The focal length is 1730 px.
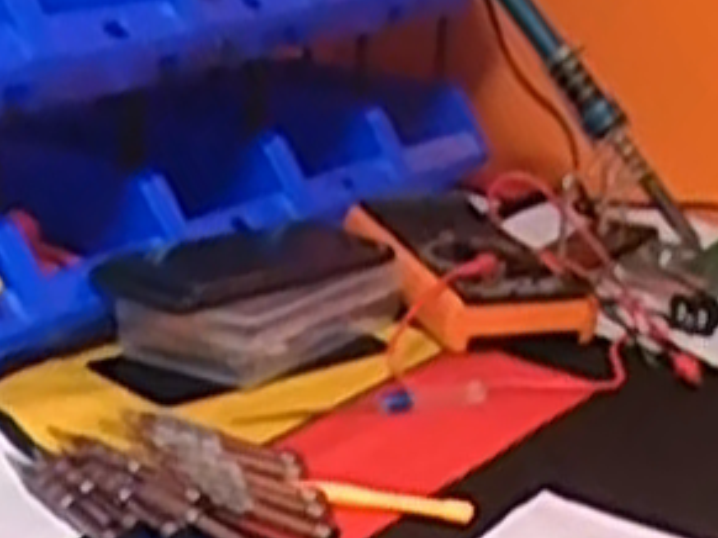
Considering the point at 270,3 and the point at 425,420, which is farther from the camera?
the point at 270,3

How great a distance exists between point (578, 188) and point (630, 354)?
0.693 feet

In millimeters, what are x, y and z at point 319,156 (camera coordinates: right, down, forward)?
(-24, -67, 1043)

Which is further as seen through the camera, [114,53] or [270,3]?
[270,3]

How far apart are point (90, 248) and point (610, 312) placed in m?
0.285

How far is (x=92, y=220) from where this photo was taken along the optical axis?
0.926m

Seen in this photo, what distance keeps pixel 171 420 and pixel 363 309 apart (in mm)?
196

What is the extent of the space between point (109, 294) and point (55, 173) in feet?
0.337

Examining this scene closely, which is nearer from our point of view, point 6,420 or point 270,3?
point 6,420

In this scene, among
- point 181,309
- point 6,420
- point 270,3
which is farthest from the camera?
point 270,3

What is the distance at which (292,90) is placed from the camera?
103.5cm

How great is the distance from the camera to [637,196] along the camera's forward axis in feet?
3.474

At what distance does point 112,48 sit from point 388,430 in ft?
0.743

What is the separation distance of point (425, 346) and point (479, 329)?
0.097 ft

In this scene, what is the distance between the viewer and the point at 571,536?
27.43 inches

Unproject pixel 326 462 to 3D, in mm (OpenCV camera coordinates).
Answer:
(-14, 87, 779)

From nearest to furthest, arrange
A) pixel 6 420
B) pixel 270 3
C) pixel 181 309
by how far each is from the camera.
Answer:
pixel 6 420 < pixel 181 309 < pixel 270 3

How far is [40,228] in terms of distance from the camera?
3.046 ft

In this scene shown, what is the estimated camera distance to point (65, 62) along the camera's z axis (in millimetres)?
813

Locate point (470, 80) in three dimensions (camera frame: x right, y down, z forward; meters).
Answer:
(0.074, -0.126, 1.165)

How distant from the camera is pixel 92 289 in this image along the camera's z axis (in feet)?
2.799

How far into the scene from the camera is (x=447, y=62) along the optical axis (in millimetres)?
1164

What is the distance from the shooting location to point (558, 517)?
2.332 ft
